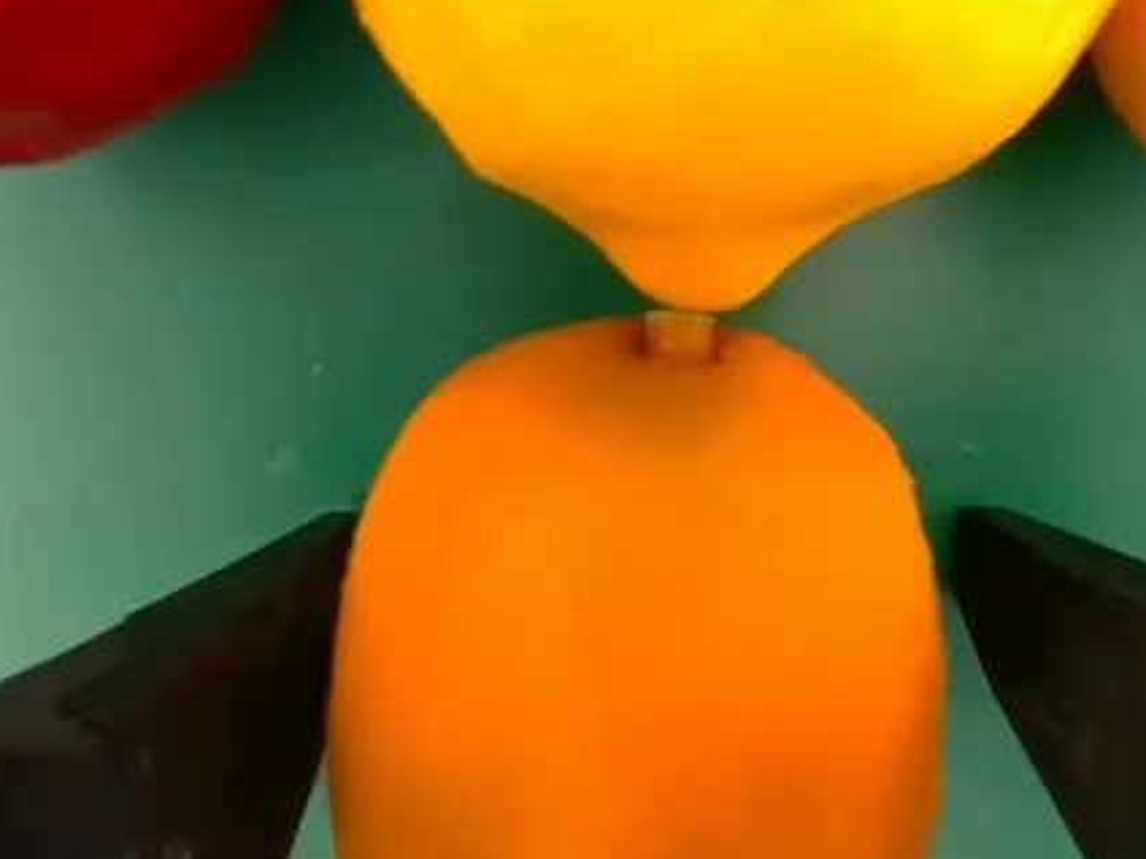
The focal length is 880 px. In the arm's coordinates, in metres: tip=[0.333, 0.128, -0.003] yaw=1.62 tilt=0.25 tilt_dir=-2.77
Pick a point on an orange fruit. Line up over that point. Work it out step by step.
Orange fruit: pixel (633, 628)
Where the gripper would land: (651, 560)
Offset right in the picture ≈ -0.002 m
Offset up in the picture ≈ 0.006 m, after correcting for the viewing angle (in raw pixels, the point is below the landing spot)
Picture right, in the arm's axes = (cos(yaw), sin(yaw)) = (cos(1.62), sin(1.62)) = (-0.049, 0.999)
Picture up, in the arm's axes = (-sin(yaw), cos(yaw)) = (-0.999, -0.049)
Move = offset right · picture right + offset up · picture up = -0.002 · (-0.049, 0.999) + 0.006 · (-0.999, -0.049) = (-0.006, -0.002) m
Goal = tip + move = (0.333, 0.128) + (-0.006, -0.002) = (0.327, 0.126) m
Length of the move = √((-0.006)² + (-0.002)²) = 0.006 m
Already lined up (within 0.02 m)? 0.006 < 0.02, so yes
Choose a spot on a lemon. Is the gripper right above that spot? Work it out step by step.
Lemon: pixel (717, 58)
Where the gripper would land: (651, 560)
Offset right in the picture ≈ 0.003 m
Offset up in the picture ≈ 0.048 m
Picture right, in the arm's axes = (cos(yaw), sin(yaw)) = (cos(1.62), sin(1.62)) = (-0.049, 0.999)
Picture up, in the arm's axes = (-sin(yaw), cos(yaw)) = (-0.999, -0.049)
Move = offset right · picture right + offset up · picture up = 0.003 · (-0.049, 0.999) + 0.048 · (-0.999, -0.049) = (-0.048, 0.001) m
Goal = tip + move = (0.333, 0.128) + (-0.048, 0.001) = (0.285, 0.129) m
Length of the move = √((-0.048)² + 0.001²) = 0.048 m
Lined up (within 0.02 m)? 0.048 ≥ 0.02, so no
